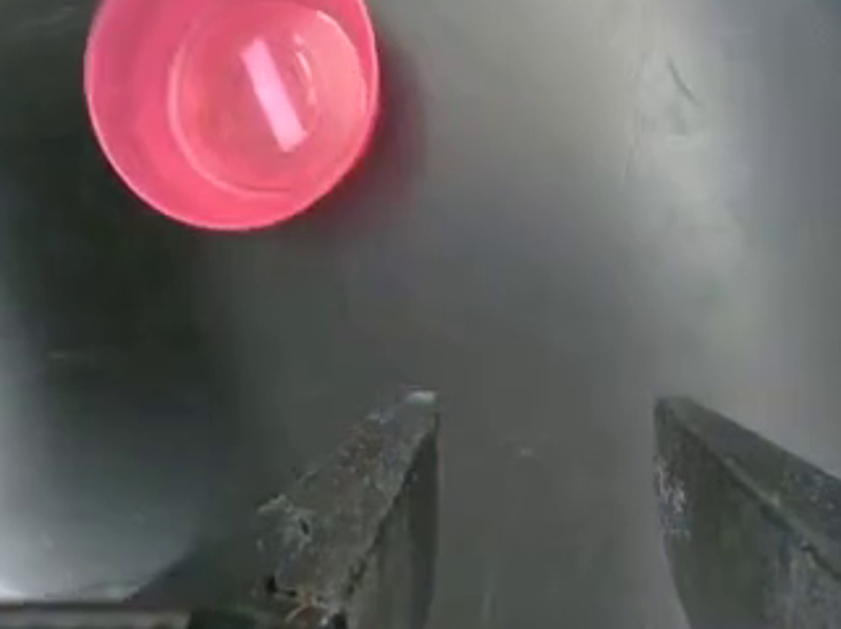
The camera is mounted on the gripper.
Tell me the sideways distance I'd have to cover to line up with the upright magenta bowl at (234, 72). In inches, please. Roughly 4.5 in to the left.
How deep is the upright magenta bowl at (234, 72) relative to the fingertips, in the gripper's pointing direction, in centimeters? Approx. 27.9 cm.
